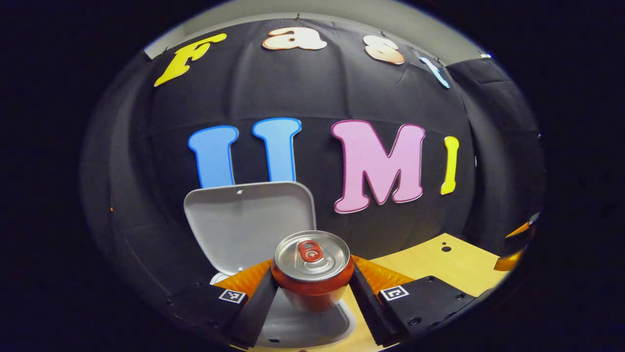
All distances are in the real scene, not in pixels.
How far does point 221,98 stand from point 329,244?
1.596 feet

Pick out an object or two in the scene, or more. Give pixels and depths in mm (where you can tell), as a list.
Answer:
- red aluminium pop can (312, 266): 93 mm
- grey plastic desktop bin (307, 322)

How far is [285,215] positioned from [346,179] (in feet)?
0.921

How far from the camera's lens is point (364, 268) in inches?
4.01

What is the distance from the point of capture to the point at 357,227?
0.503 meters

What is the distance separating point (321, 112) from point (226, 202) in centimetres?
36.8

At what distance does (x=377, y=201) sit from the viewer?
48.6 centimetres

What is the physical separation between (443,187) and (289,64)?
82.1 cm

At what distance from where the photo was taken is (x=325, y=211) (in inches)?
18.38

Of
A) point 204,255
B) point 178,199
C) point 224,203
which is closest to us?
point 224,203

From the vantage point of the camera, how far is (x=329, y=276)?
0.277 ft

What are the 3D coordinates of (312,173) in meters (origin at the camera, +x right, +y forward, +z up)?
(-0.001, 0.436, 0.020)

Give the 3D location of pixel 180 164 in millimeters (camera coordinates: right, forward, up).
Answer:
(-396, 342, 54)

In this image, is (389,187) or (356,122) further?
(389,187)

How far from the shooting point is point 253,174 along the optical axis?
1.314ft

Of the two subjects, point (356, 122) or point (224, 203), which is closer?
point (224, 203)

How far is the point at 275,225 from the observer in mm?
215

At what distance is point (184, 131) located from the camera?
326 mm
